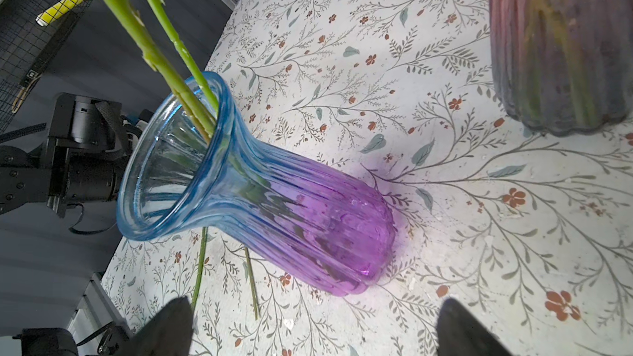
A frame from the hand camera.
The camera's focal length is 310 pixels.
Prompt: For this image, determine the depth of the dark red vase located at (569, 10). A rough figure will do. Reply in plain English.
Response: Roughly 17 cm.

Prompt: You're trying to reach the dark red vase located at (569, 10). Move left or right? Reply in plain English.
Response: Right!

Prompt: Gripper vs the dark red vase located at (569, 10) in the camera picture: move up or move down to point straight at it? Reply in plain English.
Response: Go up to aim at the dark red vase located at (569, 10).

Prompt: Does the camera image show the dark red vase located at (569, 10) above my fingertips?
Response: Yes.

